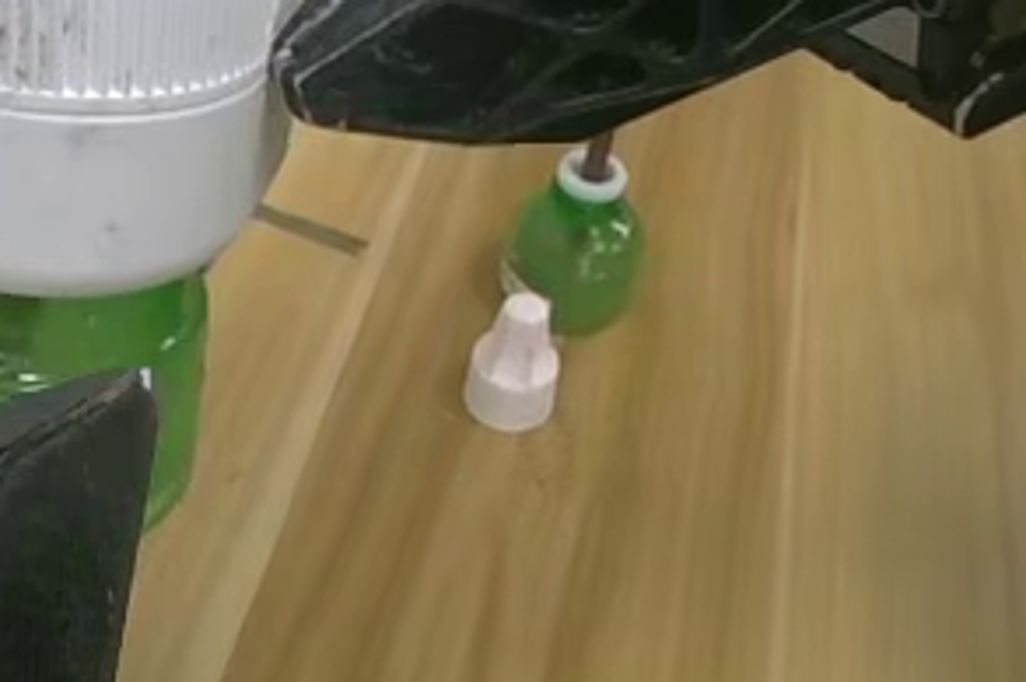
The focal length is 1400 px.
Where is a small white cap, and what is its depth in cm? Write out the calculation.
Pixel: (516, 365)
Edge pixels: (502, 432), (530, 291)
Size in pixels = sqrt((530 - 502)^2 + (432 - 291)^2) = 144 px
Physical size ≈ 4.3 cm
Distance = focal length * physical size / size in pixels = 1400 * 4.3 / 144 = 41.8 cm
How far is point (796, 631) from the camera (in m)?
0.375
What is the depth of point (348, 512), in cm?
38.9
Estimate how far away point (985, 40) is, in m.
0.154
